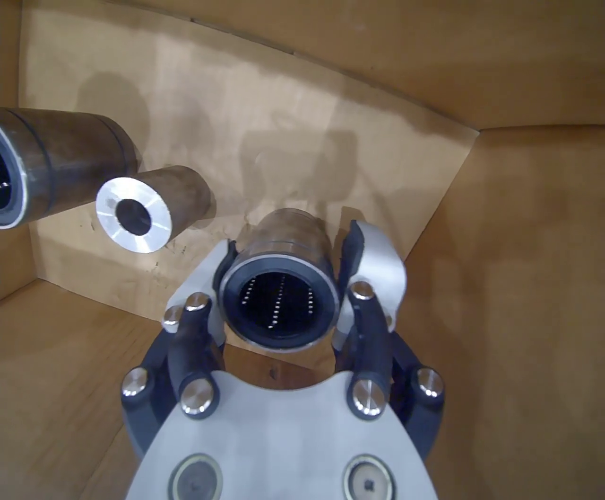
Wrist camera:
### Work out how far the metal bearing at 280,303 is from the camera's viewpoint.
10.1cm

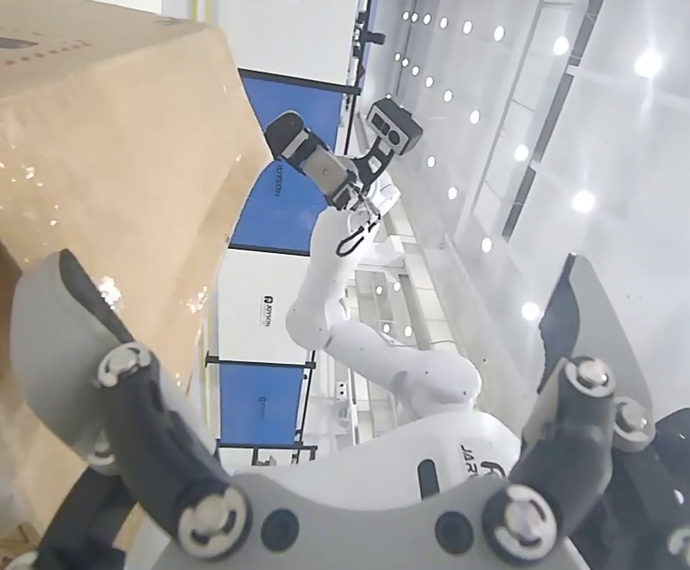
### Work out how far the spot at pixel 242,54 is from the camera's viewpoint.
263.7cm

